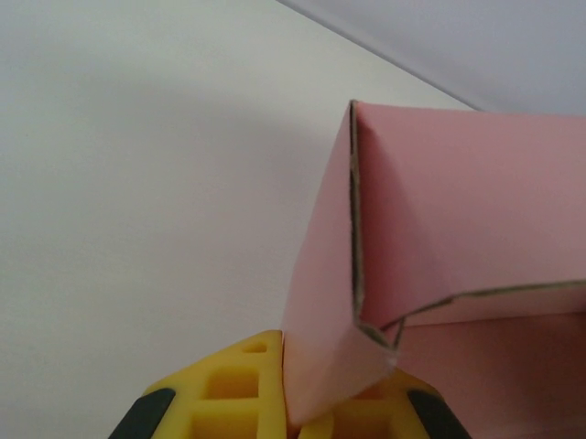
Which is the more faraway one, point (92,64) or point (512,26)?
Point (512,26) lies farther out.
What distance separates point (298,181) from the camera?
Around 0.313 meters.
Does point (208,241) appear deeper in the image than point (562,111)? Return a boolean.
false
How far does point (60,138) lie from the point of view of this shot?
0.237 meters.
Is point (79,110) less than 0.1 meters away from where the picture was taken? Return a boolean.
false
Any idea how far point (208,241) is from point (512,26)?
I get 0.489 meters.
